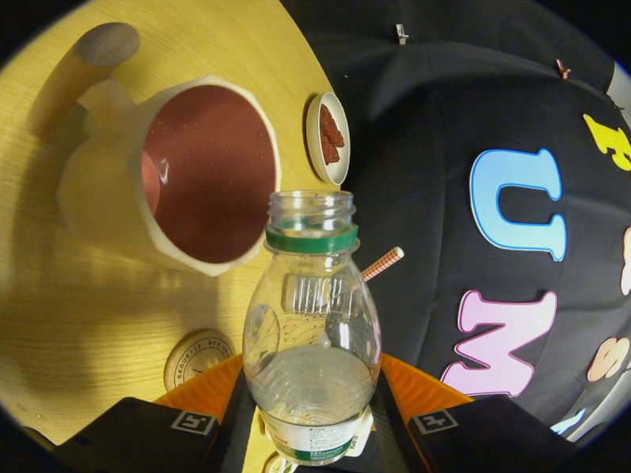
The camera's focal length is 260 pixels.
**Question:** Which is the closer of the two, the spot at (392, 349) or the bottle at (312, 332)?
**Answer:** Of the spot at (392, 349) and the bottle at (312, 332), nearest the camera position is the bottle at (312, 332).

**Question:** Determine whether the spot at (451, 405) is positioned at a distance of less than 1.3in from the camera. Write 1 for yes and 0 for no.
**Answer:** 0

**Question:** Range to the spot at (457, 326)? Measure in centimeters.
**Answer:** Along the camera's viewing axis, the spot at (457, 326) is 51.5cm out.

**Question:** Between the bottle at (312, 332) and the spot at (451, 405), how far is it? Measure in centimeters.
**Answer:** As the crow flies, the spot at (451, 405) to the bottle at (312, 332) is 6.6cm.

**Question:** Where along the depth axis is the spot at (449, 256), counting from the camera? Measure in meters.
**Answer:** The z-distance from the camera to the spot at (449, 256) is 0.555m.

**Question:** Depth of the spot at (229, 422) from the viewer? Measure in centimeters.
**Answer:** The spot at (229, 422) sits 6.5cm from the camera.

